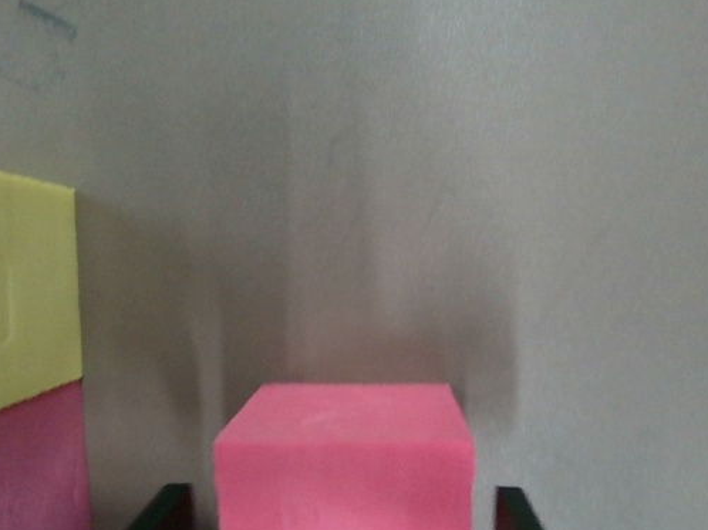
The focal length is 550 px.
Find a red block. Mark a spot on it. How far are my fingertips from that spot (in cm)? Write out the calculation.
Where the fingertips would meet: at (343, 525), depth ≈ 16.4 cm
Red block: at (343, 480), depth ≈ 12.2 cm
Forward = object depth - fingertip depth = 12.2 - 16.4 = -4.2 cm
Right of the fingertips ≈ 0.3 cm
Down from the fingertips ≈ -2.6 cm
Distance = √(forward² + right² + down²) = √((-4.2)² + 0.3² + (-2.6)²) = 4.9 cm
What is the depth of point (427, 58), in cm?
17.2
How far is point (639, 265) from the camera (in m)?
0.178
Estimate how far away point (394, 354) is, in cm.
18.1
